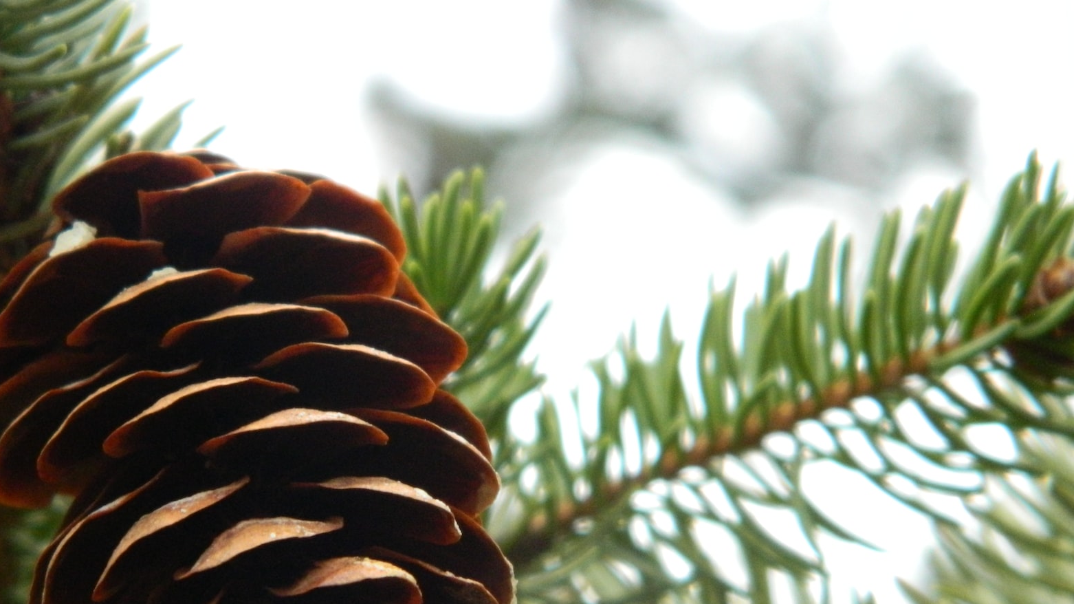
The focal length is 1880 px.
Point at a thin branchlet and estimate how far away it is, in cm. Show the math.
Pixel: (719, 446)
Edges: (505, 549), (984, 328)
Apparent span = √((984 − 505)² + (549 − 328)²) = 528 px
True span ≈ 4.2 cm
Distance = focal length × true span / apparent span = 1880 × 4.2 / 528 = 15.0 cm
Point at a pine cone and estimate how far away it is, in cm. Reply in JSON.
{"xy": [247, 495], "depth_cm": 12.0}
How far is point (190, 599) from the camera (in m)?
0.12
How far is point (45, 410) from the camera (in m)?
0.12
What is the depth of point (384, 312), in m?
0.12
